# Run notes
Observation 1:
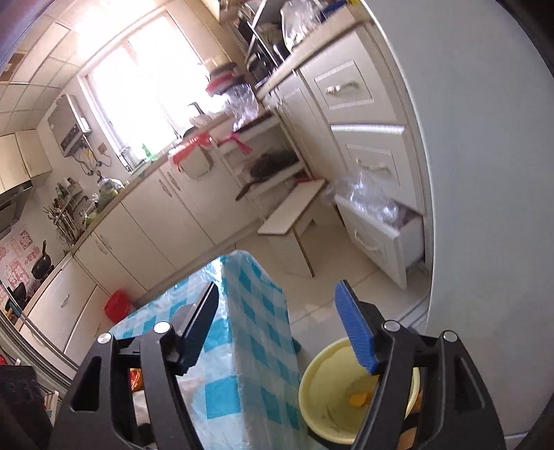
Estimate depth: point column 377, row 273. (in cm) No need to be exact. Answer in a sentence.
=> The distance between the lens and point column 377, row 273 is 73 centimetres.
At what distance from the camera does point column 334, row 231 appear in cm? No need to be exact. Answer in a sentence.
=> Along the camera's viewing axis, point column 334, row 231 is 106 centimetres out.
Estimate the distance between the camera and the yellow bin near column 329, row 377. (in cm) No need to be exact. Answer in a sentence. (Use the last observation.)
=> The camera sees the yellow bin near column 329, row 377 at a depth of 38 centimetres.
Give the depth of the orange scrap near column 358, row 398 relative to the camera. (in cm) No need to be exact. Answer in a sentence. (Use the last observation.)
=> The camera depth at the orange scrap near column 358, row 398 is 38 centimetres.
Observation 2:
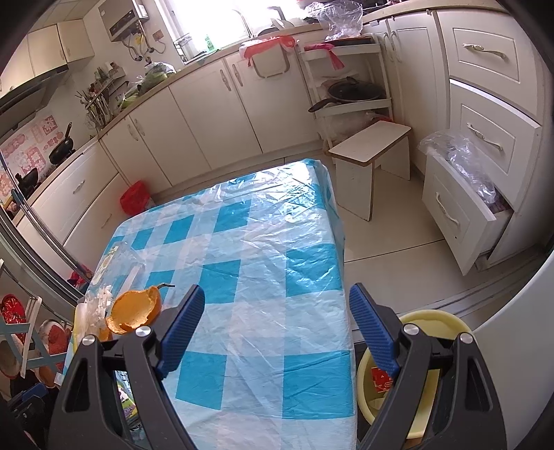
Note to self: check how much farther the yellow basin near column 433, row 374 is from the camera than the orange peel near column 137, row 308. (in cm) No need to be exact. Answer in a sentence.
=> The distance from the camera to the yellow basin near column 433, row 374 minus the distance to the orange peel near column 137, row 308 comes out to 8 centimetres.
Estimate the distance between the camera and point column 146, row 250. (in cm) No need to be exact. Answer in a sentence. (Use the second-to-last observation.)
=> The distance from the camera to point column 146, row 250 is 133 centimetres.
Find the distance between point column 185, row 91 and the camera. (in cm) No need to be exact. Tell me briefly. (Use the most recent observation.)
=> Point column 185, row 91 sits 95 centimetres from the camera.
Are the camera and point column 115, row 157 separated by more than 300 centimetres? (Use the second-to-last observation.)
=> no
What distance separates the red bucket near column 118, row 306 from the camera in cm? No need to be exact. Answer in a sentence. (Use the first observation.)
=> From where the picture was taken, the red bucket near column 118, row 306 is about 122 centimetres away.
